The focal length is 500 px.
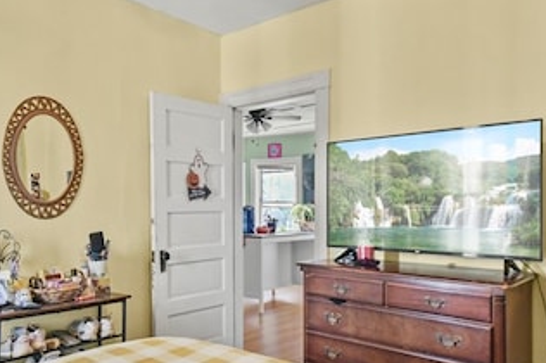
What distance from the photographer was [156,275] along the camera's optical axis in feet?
11.3

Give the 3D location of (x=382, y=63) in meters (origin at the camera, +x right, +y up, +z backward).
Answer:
(0.69, 0.75, -3.27)

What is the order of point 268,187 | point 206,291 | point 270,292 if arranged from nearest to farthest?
point 206,291 < point 270,292 < point 268,187

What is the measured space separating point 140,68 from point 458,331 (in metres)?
2.67

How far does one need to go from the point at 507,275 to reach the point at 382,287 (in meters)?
0.59

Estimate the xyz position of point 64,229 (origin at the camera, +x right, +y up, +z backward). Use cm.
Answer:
(-133, -30, -306)

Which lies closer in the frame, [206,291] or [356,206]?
[356,206]

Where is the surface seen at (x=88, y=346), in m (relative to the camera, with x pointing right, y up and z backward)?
(-1.13, -1.01, -2.92)

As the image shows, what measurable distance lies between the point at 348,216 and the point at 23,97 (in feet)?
6.89

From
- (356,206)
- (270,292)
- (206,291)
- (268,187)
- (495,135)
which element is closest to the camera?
(495,135)

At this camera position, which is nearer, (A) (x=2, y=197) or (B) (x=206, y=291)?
(A) (x=2, y=197)

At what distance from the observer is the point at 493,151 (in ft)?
8.56

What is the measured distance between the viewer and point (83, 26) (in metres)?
3.24

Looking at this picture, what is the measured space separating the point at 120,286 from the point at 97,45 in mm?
1647

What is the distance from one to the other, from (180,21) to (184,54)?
25 cm

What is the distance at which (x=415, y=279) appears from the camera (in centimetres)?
255

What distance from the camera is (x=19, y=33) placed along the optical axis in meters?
2.89

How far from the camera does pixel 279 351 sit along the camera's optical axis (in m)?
4.32

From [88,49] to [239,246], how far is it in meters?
1.93

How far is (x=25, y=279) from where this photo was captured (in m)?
2.81

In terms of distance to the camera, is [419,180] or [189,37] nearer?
[419,180]

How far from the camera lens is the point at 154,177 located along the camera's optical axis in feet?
11.4

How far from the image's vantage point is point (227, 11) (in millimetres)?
3719
